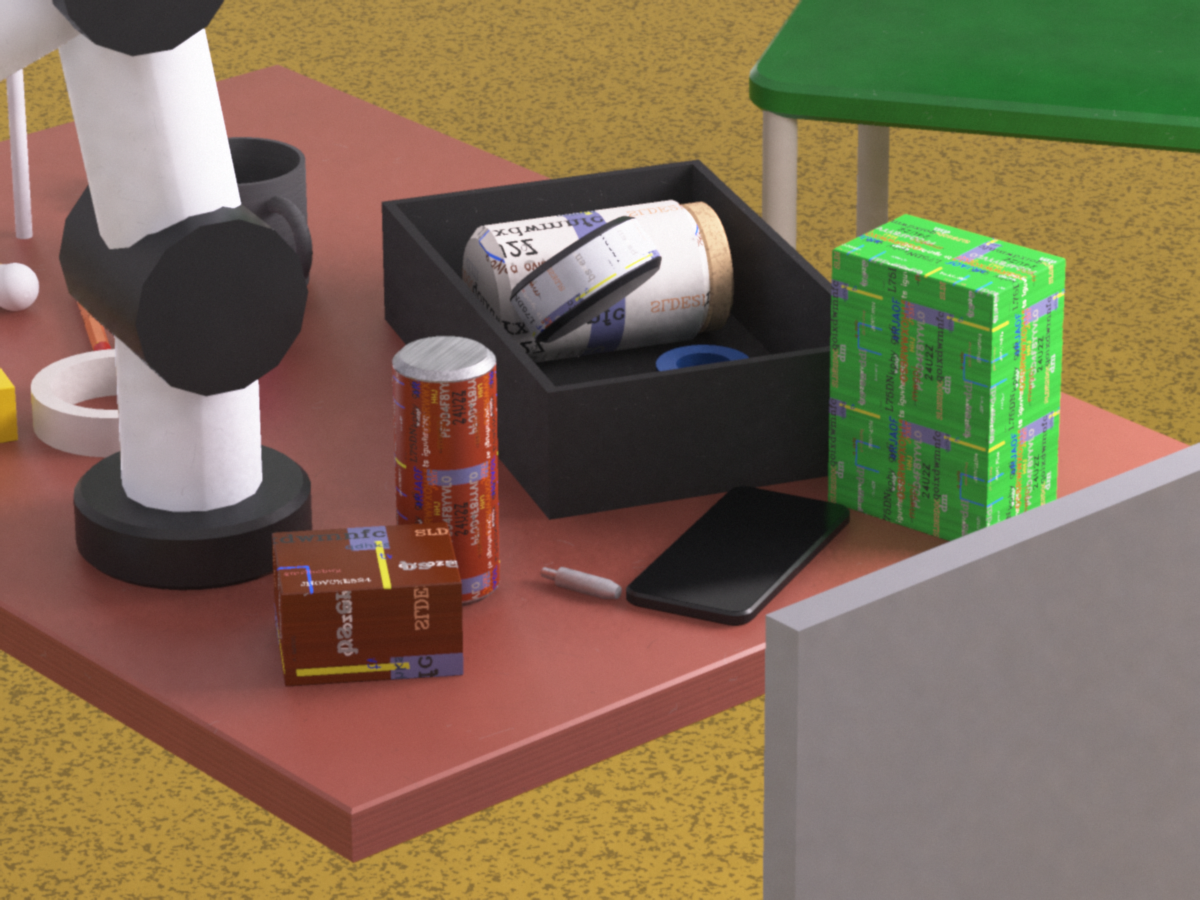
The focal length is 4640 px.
**Question:** Between the box at column 944, row 377 and the spot at pixel column 1153, row 156, which is at greater depth?
**Answer:** The spot at pixel column 1153, row 156.

**Question:** Is the can at column 450, row 451 out past 1 metre from the camera?
**Answer:** Yep.

**Question:** Does the camera see the spot at pixel column 814, row 152 from a shorter distance than the phone at column 738, row 556?
**Answer:** Nope.

